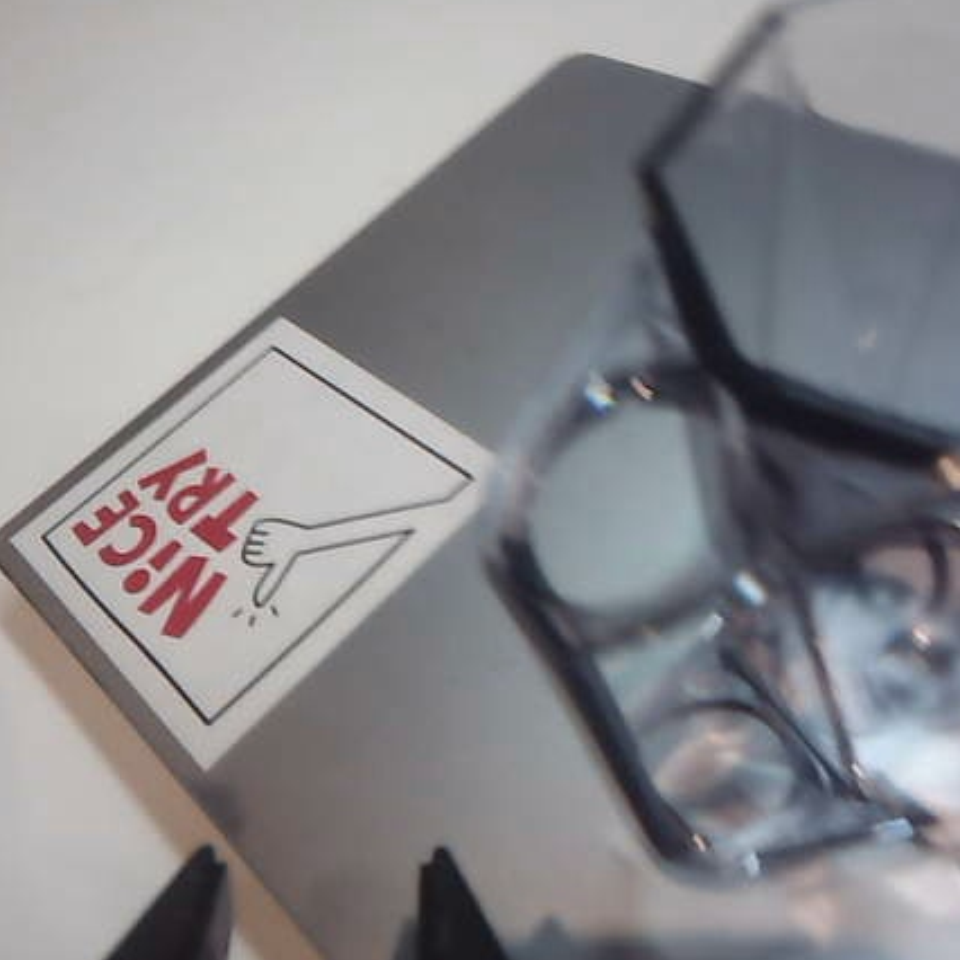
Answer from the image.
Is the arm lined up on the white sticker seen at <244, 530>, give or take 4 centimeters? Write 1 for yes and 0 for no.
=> 0
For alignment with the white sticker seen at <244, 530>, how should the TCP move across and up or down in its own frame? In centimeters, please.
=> Left: 3.5 centimeters; down: 5.1 centimeters.
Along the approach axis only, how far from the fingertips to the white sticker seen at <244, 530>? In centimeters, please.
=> 13.4 centimeters.
